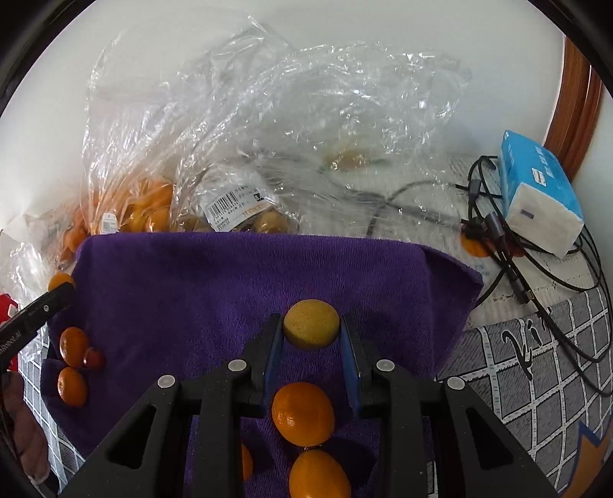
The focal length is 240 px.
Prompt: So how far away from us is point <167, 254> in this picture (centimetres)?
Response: 16.3 centimetres

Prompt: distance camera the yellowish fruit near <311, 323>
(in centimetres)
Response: 10.4 centimetres

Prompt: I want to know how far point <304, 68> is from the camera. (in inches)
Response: 5.0 inches

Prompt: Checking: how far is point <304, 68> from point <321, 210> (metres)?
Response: 0.108 metres

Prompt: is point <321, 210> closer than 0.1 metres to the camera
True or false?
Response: false

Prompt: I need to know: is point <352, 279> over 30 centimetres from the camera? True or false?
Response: false

